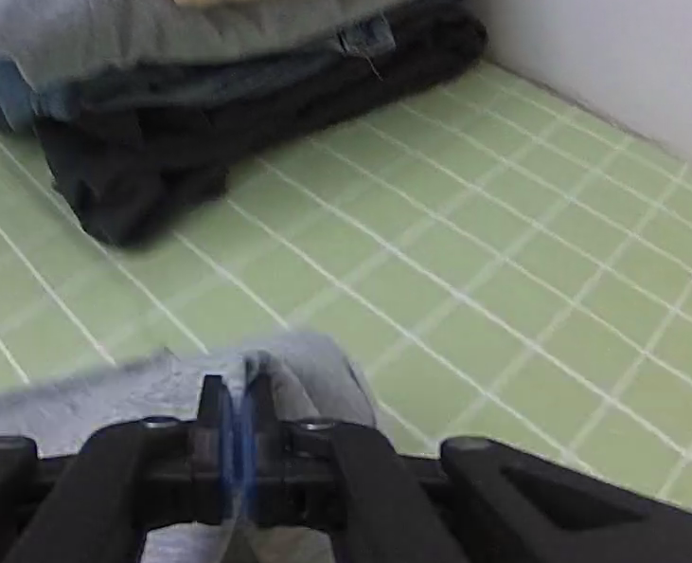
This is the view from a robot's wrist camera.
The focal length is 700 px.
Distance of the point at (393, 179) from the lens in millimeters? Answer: 431 mm
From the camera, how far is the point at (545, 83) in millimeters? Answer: 520 mm
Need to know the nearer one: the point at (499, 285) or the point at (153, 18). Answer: The point at (153, 18)
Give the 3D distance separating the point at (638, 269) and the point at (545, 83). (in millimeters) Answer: 201 mm
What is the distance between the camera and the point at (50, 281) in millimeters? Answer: 358 mm
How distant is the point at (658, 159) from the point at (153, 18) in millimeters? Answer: 349 mm
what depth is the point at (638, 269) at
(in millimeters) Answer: 382 mm
